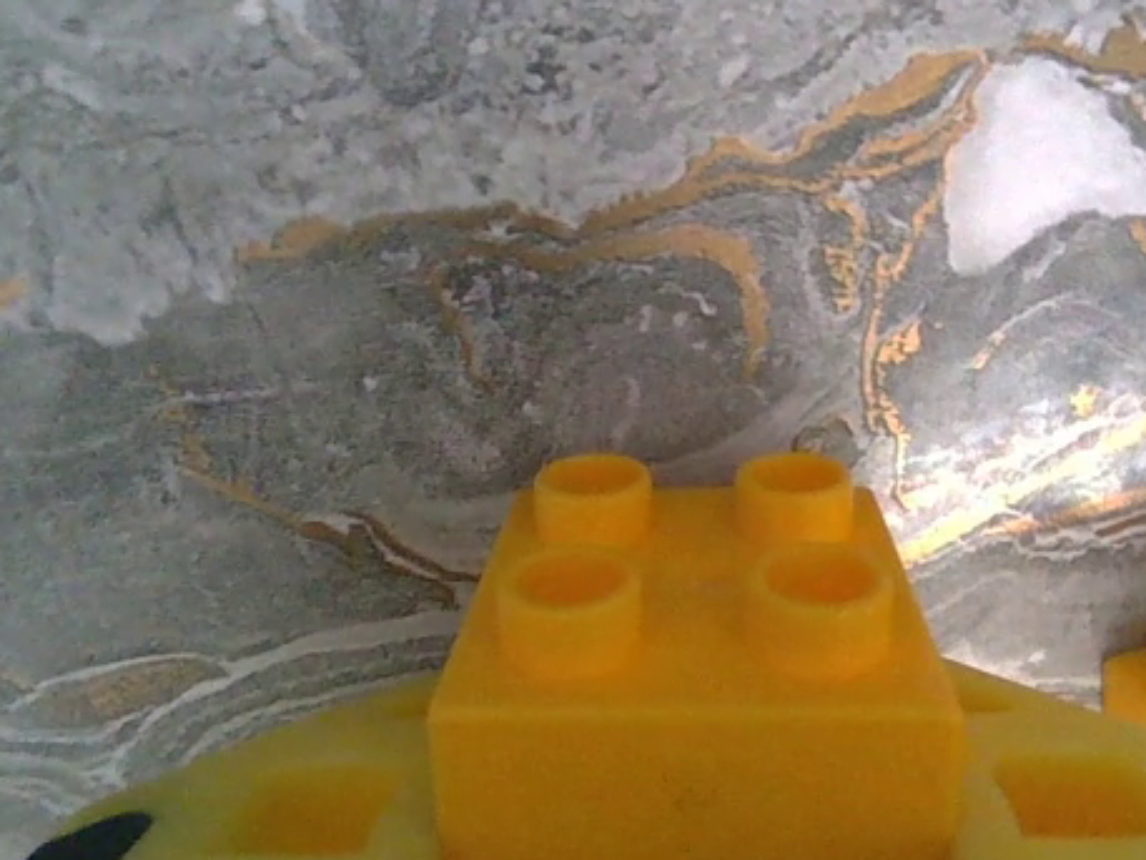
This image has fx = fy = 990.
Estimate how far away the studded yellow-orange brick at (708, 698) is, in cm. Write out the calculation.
Physical size ≈ 3.3 cm
Endpoints: (435, 698), (954, 698)
Size in the image = 954 − 435 = 519 px
Distance = focal length × physical size ÷ size in the image = 990 × 3.3 ÷ 519 = 6.3 cm
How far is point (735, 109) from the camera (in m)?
0.082
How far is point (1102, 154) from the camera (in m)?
0.089
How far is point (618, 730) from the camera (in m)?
0.062
